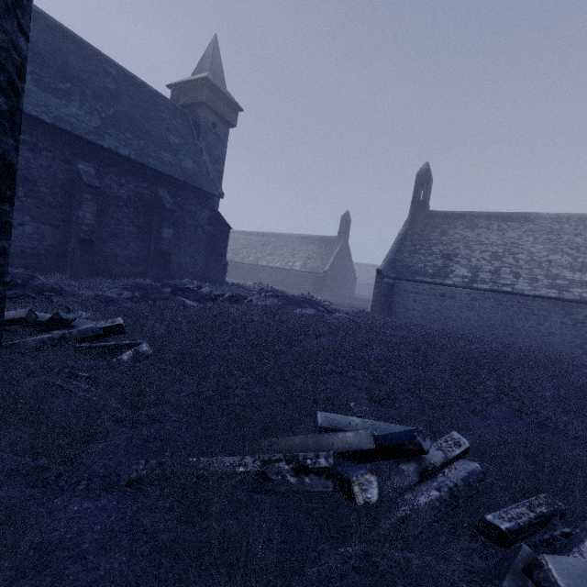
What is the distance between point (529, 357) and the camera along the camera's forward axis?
944 centimetres

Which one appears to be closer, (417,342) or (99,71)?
(417,342)

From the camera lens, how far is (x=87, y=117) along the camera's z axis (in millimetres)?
14711

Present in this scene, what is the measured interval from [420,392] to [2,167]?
644cm

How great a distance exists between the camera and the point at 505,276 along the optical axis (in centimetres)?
1775

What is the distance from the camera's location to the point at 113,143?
15.2 m

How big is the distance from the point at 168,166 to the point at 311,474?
20.0m

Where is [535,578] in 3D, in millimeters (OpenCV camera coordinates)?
(1404, 1654, 1705)

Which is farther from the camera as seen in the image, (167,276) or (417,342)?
(167,276)

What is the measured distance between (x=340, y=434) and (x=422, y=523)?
0.83 meters

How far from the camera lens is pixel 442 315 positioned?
61.4ft

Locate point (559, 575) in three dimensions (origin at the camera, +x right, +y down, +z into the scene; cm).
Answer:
(146, 155, 161)

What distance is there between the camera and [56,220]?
13.7m

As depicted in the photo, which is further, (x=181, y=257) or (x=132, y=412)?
(x=181, y=257)

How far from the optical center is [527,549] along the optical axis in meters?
1.91

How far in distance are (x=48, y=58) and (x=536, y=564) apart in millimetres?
22293

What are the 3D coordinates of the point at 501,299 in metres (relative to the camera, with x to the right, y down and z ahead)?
(12.18, 0.35, 17.20)

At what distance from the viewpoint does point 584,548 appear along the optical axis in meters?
2.05

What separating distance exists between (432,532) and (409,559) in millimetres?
247

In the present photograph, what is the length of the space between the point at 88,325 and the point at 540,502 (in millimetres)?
6315

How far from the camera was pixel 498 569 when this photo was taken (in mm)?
1878

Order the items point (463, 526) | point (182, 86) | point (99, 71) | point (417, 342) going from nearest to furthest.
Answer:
point (463, 526)
point (417, 342)
point (99, 71)
point (182, 86)

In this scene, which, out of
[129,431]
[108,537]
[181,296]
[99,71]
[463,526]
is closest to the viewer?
[108,537]
